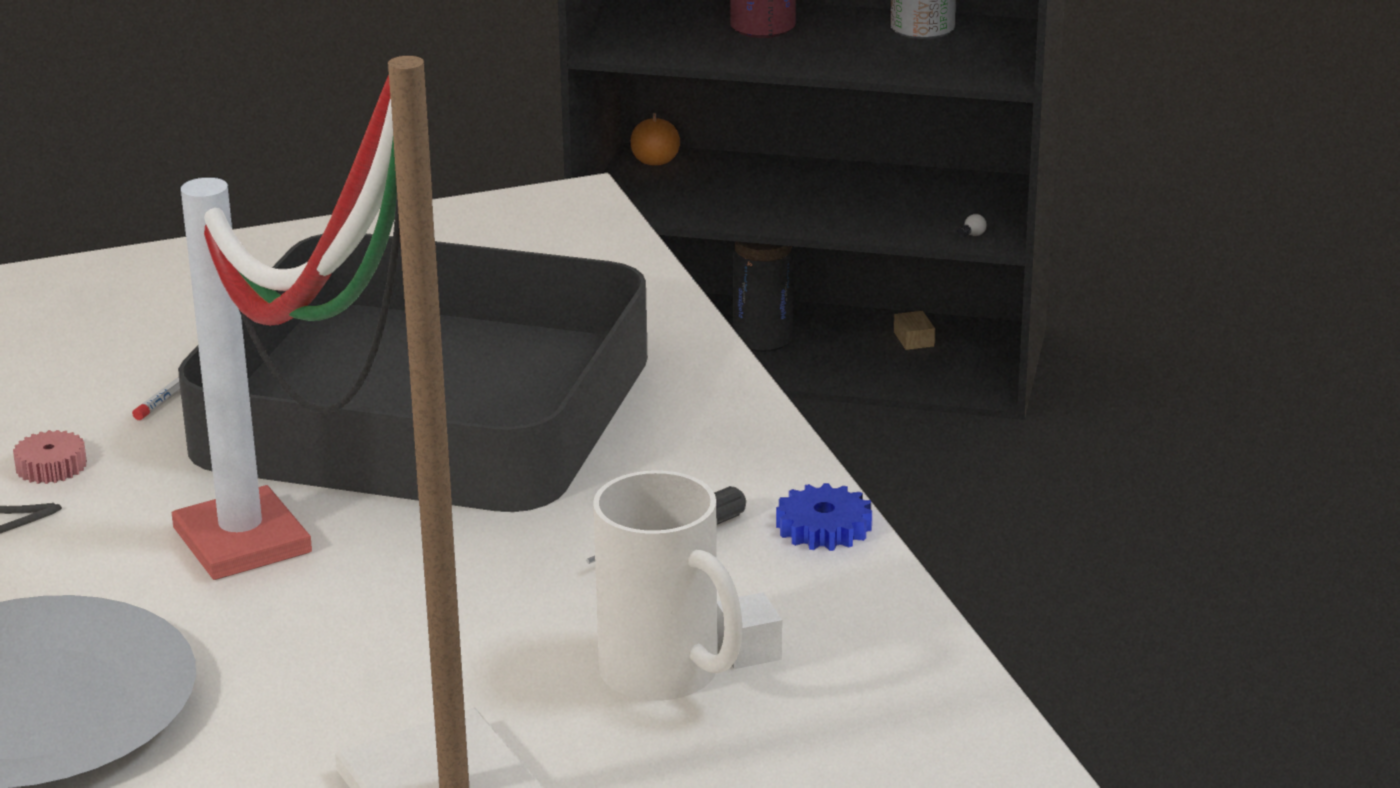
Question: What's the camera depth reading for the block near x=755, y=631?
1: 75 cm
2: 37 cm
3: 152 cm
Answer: 3

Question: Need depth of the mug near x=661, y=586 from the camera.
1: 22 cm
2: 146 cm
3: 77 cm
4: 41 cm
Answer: 2

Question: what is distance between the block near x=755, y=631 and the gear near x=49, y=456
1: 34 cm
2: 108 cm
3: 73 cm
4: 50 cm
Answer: 4

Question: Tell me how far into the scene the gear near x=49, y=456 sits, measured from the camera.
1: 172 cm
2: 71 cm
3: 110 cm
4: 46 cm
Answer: 1

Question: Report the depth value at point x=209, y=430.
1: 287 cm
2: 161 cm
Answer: 2

